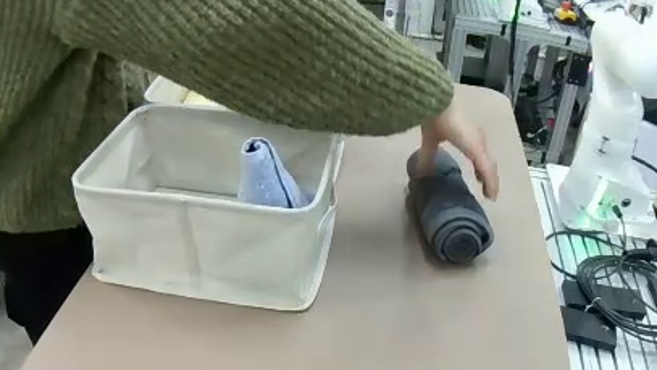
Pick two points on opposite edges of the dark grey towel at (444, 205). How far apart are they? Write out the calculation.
Real size ≈ 8.1 cm
Edge pixels: (415, 221), (470, 193)
Apparent size = √((470 - 415)² + (221 - 193)²) = 62 px
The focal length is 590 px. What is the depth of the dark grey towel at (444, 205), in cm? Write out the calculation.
Distance = focal length · real size / apparent size = 590 · 8.1 / 62 = 77.1 cm
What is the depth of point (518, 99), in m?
2.949
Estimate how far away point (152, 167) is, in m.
0.820
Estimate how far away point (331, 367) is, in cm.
61.0
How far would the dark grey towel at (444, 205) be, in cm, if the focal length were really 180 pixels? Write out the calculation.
Distance = focal length · real size / apparent size = 180 · 8.1 / 62 = 23.5 cm
